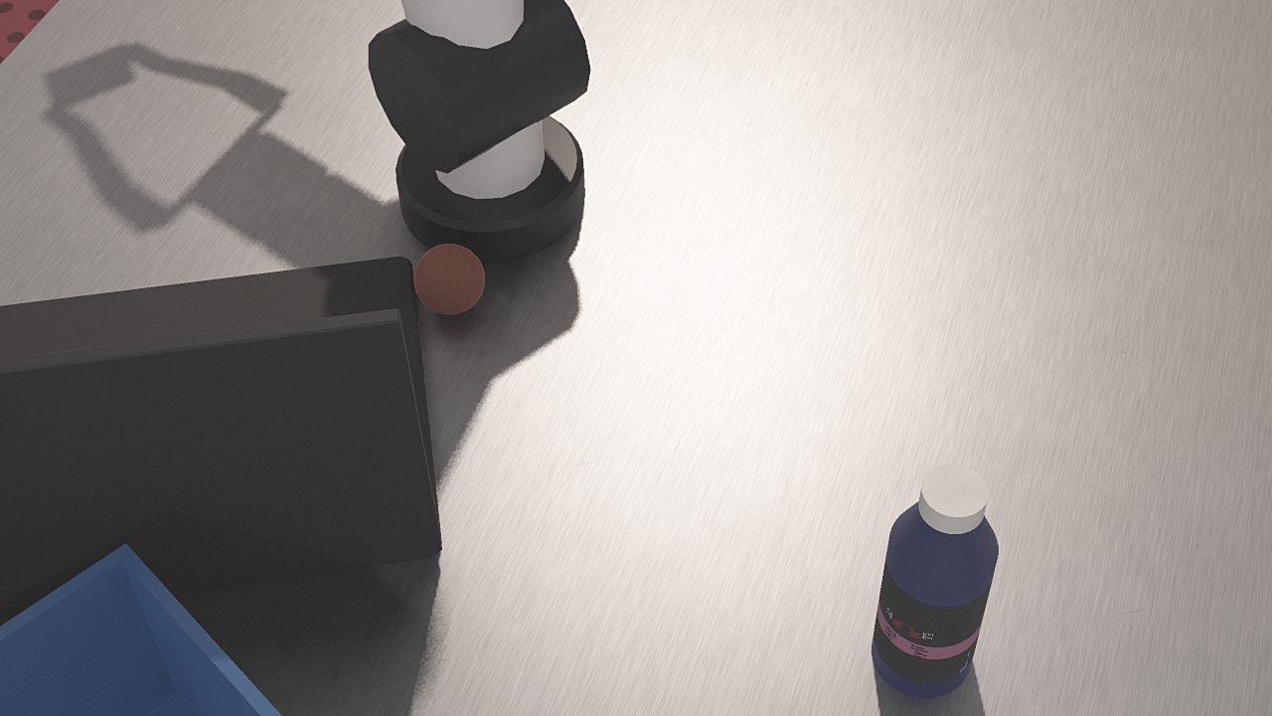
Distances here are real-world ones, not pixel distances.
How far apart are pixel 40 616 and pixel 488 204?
1.308 ft

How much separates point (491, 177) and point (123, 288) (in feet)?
0.783

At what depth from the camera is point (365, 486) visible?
2.820 ft

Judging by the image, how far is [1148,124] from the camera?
115.0 centimetres

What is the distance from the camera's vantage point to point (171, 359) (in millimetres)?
754

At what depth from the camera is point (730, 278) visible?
3.484ft

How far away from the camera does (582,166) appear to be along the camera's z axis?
108.5cm

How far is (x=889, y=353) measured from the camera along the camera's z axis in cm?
102.0

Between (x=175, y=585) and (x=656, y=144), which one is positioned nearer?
(x=175, y=585)

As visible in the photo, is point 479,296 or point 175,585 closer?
point 175,585

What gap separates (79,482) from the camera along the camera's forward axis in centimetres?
81.7

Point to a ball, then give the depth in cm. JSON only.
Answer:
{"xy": [449, 278], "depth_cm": 101.4}

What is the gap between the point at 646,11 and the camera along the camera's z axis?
123.9 cm

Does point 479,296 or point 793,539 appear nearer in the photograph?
point 793,539

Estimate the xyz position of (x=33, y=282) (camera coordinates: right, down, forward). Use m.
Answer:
(-0.374, -0.047, 1.069)

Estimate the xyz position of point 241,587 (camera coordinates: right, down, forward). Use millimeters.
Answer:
(-210, 122, 918)

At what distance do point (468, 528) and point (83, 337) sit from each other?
27.1 cm

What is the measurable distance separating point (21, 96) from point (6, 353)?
0.829ft
